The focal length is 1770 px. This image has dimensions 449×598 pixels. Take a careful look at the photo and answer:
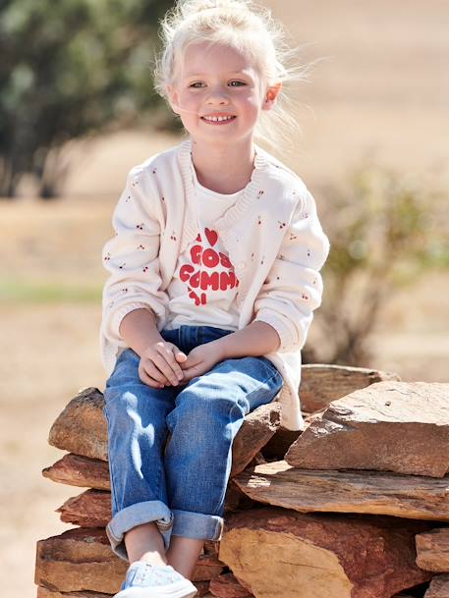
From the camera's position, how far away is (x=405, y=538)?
4908mm

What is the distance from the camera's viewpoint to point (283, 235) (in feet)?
16.8

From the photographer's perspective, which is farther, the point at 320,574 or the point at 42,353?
the point at 42,353

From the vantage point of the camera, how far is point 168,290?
5273 millimetres

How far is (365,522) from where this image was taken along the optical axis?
192 inches

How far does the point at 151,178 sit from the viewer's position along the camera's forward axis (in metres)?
5.23

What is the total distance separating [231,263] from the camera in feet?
16.9

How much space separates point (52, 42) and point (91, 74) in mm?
1475

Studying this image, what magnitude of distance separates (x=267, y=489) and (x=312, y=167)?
118 feet

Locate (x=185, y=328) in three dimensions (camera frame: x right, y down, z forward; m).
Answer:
(-0.11, 0.09, 5.13)

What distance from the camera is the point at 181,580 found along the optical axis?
13.9ft

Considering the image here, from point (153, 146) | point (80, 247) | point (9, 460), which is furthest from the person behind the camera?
point (153, 146)

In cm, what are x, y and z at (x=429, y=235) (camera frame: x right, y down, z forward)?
(157, -49, 1349)

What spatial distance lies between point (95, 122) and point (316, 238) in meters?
31.6

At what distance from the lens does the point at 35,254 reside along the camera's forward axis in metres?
22.9

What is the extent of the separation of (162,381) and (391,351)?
10620mm

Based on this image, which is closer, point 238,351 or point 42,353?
point 238,351

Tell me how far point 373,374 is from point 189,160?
1326 mm

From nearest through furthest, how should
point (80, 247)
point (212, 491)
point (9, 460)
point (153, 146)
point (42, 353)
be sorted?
point (212, 491), point (9, 460), point (42, 353), point (80, 247), point (153, 146)

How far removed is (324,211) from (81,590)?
9222mm

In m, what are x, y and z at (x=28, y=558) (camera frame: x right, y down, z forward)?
(-0.96, 1.27, 8.66)

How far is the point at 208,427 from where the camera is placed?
4512mm

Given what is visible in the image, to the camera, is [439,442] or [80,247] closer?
[439,442]
